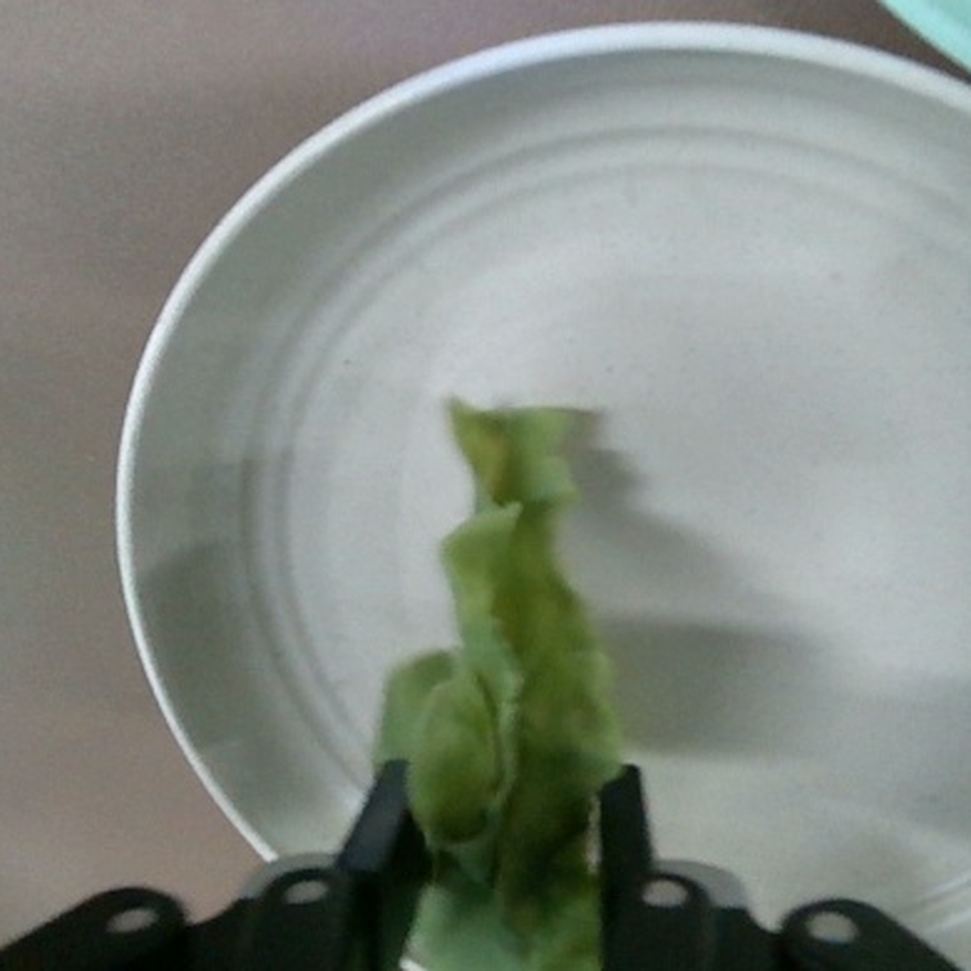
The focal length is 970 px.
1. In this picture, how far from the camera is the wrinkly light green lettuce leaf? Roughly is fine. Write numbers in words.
fourteen centimetres
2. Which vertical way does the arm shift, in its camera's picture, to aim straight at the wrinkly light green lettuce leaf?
up
